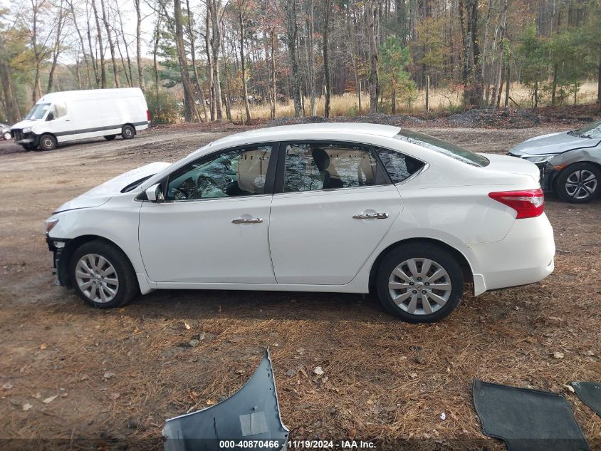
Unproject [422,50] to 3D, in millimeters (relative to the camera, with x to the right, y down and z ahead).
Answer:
(10689, -15267, 41897)

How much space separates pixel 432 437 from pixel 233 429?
120 centimetres

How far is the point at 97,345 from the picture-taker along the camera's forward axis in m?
4.08

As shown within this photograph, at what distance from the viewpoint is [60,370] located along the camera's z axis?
374 cm

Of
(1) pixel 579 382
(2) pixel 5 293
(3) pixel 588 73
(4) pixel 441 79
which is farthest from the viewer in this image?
(4) pixel 441 79

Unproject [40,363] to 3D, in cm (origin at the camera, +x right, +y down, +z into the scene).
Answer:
(-210, 111, 387)

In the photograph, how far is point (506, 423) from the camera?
9.76ft

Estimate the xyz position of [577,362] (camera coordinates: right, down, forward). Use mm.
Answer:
(2041, 1009, 3532)

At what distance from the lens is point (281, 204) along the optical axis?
13.6 feet

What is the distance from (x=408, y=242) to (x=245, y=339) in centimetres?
160

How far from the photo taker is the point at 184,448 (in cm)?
277

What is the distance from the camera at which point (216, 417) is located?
9.74 ft

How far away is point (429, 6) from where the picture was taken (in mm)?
42303

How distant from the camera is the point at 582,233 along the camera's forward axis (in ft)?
20.8

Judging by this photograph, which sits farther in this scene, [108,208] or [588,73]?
[588,73]

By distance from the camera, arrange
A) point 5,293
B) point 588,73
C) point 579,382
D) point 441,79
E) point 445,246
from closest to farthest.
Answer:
point 579,382 < point 445,246 < point 5,293 < point 588,73 < point 441,79

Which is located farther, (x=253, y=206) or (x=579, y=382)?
(x=253, y=206)

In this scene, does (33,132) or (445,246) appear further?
(33,132)

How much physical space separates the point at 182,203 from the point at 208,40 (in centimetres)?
2787

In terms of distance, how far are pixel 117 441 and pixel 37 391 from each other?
944mm

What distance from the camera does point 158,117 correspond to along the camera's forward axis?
30.2 metres

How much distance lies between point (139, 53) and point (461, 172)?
37.9m

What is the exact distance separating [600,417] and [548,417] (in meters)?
0.31
